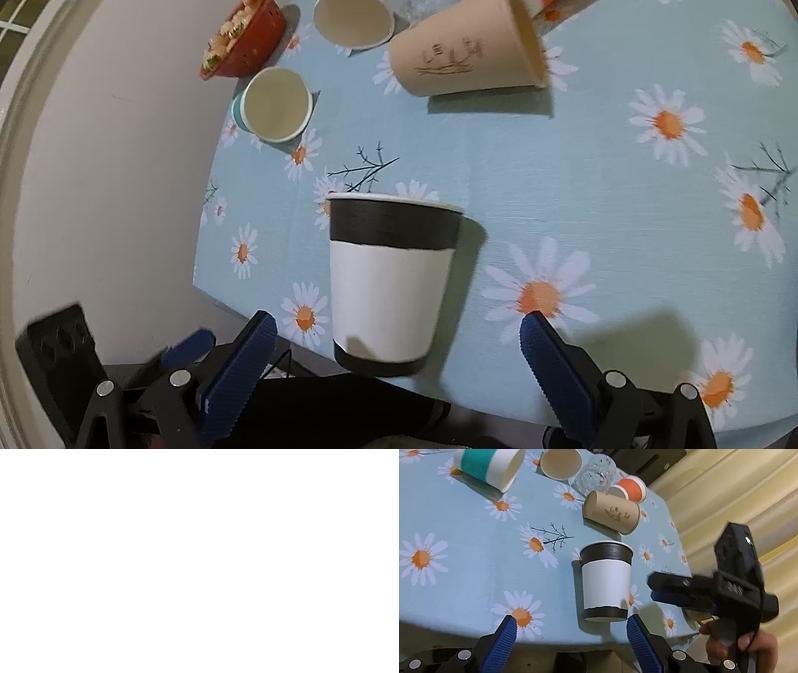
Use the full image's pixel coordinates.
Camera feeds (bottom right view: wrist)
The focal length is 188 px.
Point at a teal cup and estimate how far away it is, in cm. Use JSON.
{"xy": [490, 462], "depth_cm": 19.6}
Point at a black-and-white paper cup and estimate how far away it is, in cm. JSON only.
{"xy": [606, 581], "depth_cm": 21.7}
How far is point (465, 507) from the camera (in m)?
0.211
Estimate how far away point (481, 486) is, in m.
0.236
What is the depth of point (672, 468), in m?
1.083
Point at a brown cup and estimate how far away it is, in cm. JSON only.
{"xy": [612, 511], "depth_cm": 30.0}
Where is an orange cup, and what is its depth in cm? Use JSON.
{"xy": [630, 488], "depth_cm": 36.5}
